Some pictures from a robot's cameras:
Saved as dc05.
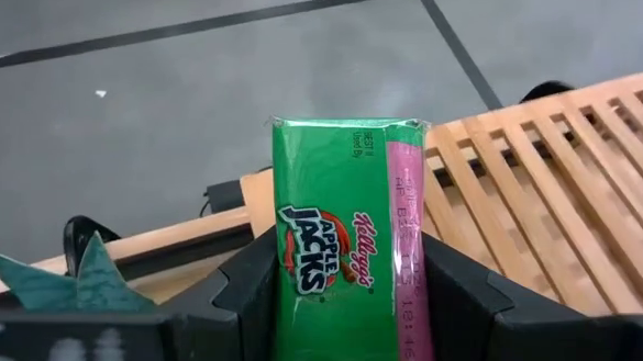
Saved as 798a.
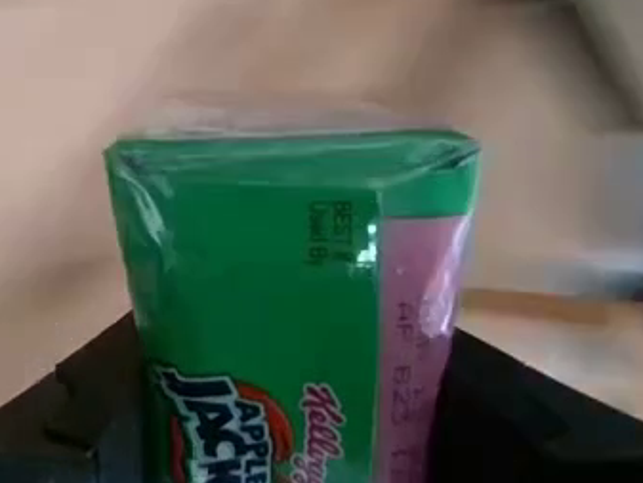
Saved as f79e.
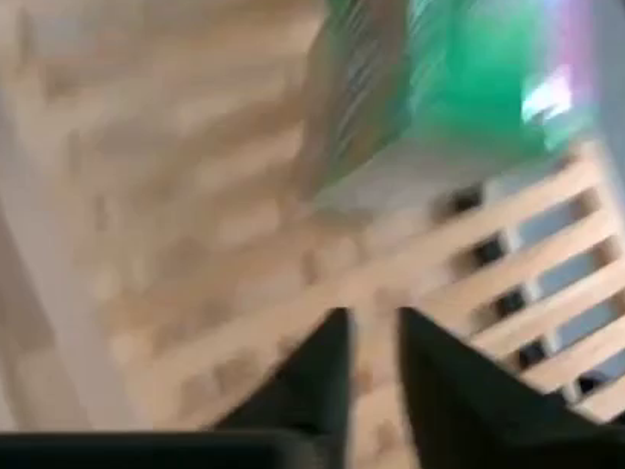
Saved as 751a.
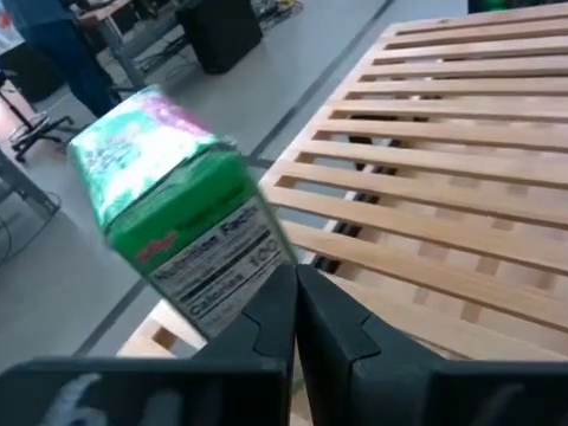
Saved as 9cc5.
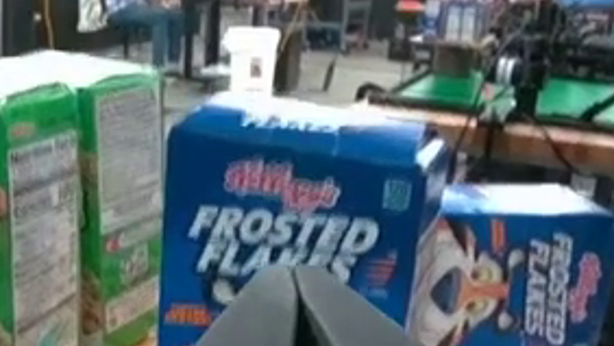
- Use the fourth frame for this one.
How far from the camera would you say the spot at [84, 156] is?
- ~12.3 cm.
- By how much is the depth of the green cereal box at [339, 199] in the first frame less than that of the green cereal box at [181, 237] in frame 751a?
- 2.3 cm.
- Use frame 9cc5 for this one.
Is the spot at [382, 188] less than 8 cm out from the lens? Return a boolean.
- False
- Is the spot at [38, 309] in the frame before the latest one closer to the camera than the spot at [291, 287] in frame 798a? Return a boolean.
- False
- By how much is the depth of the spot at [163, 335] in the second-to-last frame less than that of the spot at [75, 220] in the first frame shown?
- 11.3 cm.
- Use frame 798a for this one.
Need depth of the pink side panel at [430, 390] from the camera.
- ~7.9 cm.
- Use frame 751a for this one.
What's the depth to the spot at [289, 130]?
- ~229.2 cm.
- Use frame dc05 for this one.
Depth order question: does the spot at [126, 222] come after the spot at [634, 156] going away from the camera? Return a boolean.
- True
